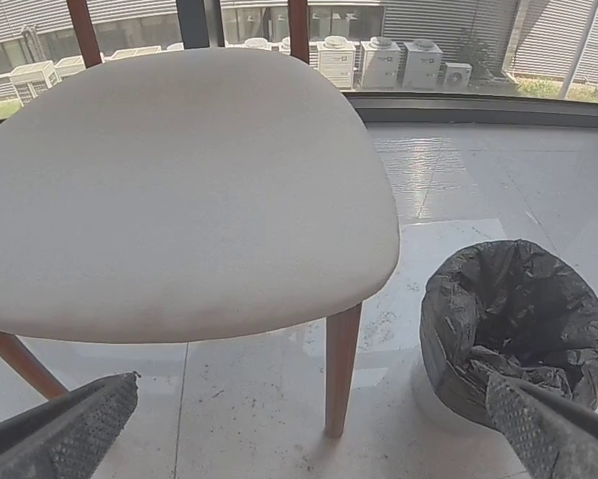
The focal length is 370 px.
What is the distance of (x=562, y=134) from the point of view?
967 millimetres

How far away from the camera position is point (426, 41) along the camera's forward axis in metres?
0.83

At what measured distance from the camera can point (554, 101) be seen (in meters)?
0.98

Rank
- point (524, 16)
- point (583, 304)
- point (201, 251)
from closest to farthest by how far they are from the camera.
point (201, 251) → point (583, 304) → point (524, 16)

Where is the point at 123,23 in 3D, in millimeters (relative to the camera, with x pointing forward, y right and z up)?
(741, -423, 505)

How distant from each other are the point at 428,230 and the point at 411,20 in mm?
520

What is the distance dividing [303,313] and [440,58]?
0.92m

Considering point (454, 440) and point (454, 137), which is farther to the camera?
point (454, 137)

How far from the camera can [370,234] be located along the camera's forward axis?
0.719 feet

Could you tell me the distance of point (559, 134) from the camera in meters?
0.97

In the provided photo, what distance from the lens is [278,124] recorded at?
285 mm

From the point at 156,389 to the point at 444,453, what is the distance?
1.439 feet

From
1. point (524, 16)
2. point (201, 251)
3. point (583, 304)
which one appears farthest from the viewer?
point (524, 16)

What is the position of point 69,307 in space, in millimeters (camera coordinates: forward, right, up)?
(191, -130, -41)

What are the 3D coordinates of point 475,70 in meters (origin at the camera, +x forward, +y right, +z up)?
(0.901, 0.493, 0.460)

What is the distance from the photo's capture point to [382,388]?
54.7 cm

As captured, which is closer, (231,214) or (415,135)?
(231,214)

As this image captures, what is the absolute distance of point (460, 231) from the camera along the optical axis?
29.15 inches

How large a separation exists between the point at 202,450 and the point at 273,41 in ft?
2.80

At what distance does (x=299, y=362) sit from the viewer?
0.57 metres

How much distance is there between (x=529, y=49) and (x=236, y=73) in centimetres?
94.9

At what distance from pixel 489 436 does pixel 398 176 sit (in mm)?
574
